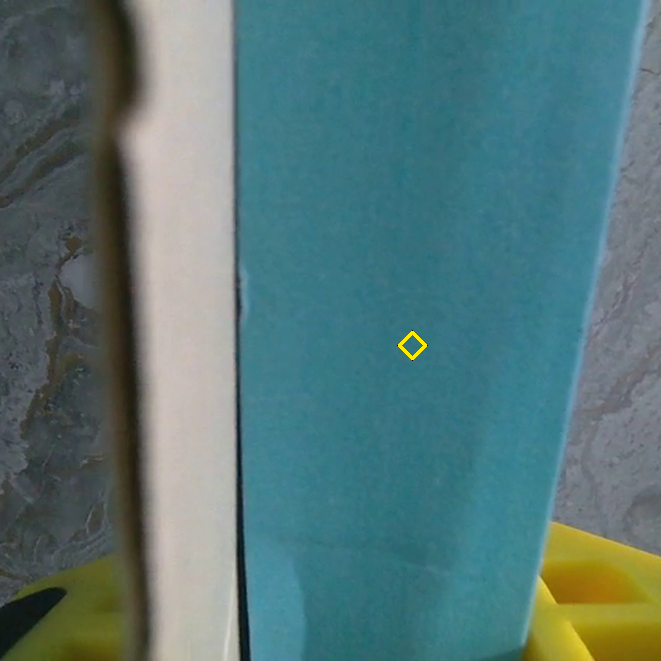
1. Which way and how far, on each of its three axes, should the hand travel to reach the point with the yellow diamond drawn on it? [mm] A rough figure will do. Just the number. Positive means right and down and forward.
4, -47, -20
